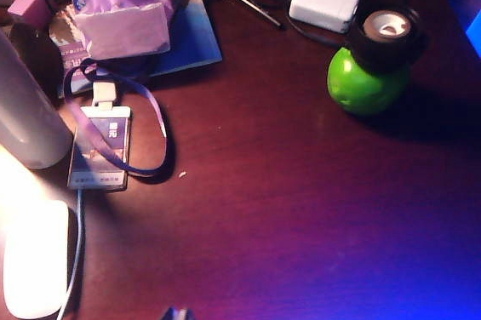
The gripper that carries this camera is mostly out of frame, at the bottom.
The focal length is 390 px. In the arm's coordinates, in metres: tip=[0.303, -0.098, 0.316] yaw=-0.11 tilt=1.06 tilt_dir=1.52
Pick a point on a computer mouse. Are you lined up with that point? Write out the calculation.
Computer mouse: at (35, 259)
Going straight down, the gripper lands: below the image
Offset right in the image ≈ -0.187 m
Offset up in the image ≈ 0.094 m
Image right, in the arm's axes = (cos(yaw), sin(yaw)) = (cos(-0.11), sin(-0.11)) = (0.994, -0.110)
Image up, in the arm's axes = (-sin(yaw), cos(yaw)) = (0.110, 0.994)
Move = offset right * image right + offset up * image up = -0.187 * (0.994, -0.110) + 0.094 * (0.110, 0.994) = (-0.176, 0.114) m
New position = tip + move = (0.303, -0.098) + (-0.176, 0.114) = (0.127, 0.016) m
Length of the move = sqrt((-0.176)^2 + 0.114^2) = 0.210 m
Lined up (within 0.02 m)? 0.210 >= 0.02, so no
